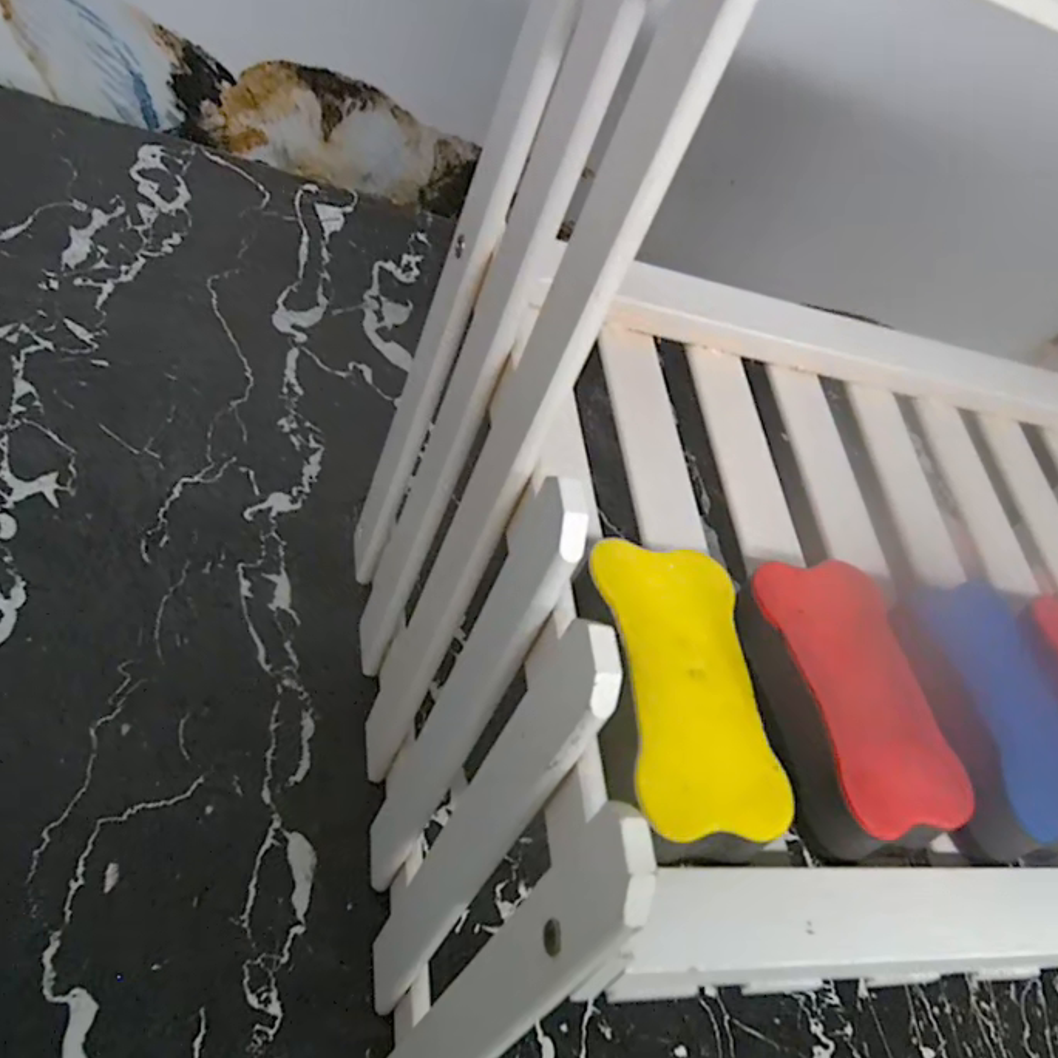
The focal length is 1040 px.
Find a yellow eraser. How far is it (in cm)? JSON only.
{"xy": [712, 786], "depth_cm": 21.3}
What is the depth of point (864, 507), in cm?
31.3
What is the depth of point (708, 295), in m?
0.33
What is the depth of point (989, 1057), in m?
0.39
